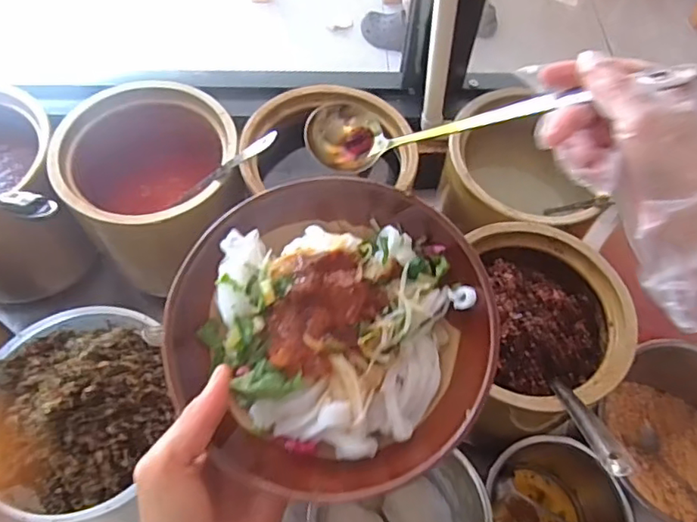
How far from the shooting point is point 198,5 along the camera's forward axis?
2.046 m

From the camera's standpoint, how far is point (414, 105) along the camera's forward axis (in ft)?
2.193

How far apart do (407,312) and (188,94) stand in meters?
0.343

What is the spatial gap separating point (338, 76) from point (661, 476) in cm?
52.5

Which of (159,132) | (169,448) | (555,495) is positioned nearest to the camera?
(169,448)

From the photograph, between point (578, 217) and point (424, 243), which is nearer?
point (424, 243)

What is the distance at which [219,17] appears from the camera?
2.127m

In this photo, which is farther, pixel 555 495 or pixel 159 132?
pixel 159 132

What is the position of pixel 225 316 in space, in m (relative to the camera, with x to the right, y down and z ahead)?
(-0.070, 0.032, 0.331)

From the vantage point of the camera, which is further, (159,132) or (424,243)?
(159,132)

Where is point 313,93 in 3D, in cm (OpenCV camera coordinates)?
(-3.3, -16.3, 55.8)

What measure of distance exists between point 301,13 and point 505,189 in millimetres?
1856

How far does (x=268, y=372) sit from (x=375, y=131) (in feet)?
0.824

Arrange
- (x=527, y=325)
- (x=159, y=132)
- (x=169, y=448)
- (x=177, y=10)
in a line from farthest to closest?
(x=177, y=10)
(x=159, y=132)
(x=527, y=325)
(x=169, y=448)

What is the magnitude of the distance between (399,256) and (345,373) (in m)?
0.084

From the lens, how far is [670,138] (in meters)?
0.308

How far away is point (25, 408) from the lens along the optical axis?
41.4 cm

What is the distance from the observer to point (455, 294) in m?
0.339

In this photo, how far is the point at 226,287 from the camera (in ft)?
1.092

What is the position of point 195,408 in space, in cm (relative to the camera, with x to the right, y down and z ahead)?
(-7.7, 7.4, 29.2)

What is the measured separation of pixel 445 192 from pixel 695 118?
0.299 meters

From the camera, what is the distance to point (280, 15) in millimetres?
2207

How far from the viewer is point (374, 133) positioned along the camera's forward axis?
48.5 centimetres
